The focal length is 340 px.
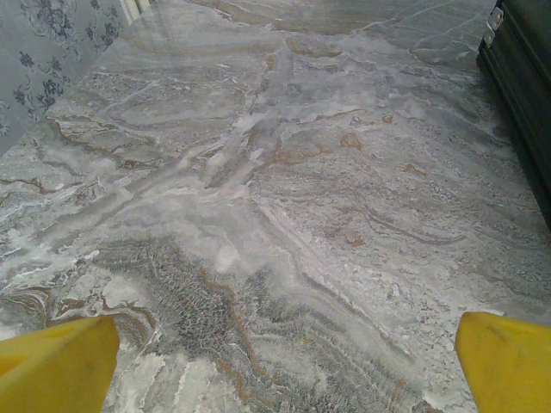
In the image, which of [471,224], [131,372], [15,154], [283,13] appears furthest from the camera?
[283,13]

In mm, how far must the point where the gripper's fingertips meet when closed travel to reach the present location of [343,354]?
60

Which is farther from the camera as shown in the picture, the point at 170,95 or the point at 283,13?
the point at 283,13

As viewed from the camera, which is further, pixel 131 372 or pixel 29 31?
pixel 29 31

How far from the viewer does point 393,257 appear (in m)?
0.166

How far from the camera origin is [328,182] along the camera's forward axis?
0.648ft

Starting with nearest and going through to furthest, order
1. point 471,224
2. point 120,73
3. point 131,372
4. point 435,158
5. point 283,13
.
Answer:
point 131,372 < point 471,224 < point 435,158 < point 120,73 < point 283,13

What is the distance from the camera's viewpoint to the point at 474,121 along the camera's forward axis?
0.724 ft

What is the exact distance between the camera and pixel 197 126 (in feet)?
0.781

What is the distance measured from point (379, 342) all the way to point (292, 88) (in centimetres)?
19.1

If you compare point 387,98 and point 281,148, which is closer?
point 281,148

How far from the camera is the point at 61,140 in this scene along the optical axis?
0.239 metres

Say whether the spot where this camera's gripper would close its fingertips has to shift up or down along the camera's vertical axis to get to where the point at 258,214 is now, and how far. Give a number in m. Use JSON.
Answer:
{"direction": "up", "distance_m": 0.031}

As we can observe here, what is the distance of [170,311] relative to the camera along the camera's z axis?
15.7 cm

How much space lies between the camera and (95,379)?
0.084m

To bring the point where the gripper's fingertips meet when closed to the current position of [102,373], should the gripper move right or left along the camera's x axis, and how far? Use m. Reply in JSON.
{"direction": "left", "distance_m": 0.048}

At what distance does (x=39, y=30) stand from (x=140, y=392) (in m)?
0.330

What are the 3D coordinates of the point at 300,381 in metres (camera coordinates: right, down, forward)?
(0.008, 0.070, 0.135)

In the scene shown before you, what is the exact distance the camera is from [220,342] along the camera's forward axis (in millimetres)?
147

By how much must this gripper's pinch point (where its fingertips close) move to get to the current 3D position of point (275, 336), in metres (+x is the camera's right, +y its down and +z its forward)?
(-0.003, 0.021, 0.054)

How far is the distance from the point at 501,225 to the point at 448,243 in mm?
31

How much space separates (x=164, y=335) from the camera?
5.91 inches

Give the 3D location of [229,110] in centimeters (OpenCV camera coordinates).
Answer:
(-3.7, -7.0, 24.6)

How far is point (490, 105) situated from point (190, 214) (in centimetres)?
21.2

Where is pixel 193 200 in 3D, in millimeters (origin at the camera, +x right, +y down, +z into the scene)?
(-50, -4, 197)

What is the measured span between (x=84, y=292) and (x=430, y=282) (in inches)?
6.57

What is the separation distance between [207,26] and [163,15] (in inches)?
2.49
